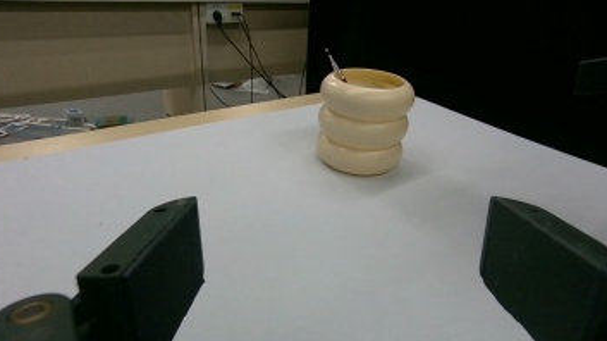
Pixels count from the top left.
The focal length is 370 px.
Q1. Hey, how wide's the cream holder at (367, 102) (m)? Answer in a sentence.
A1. The span of the cream holder at (367, 102) from edge to edge is 0.098 m.

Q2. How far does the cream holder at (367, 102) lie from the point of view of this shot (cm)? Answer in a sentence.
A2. The cream holder at (367, 102) is at a depth of 37.3 cm.

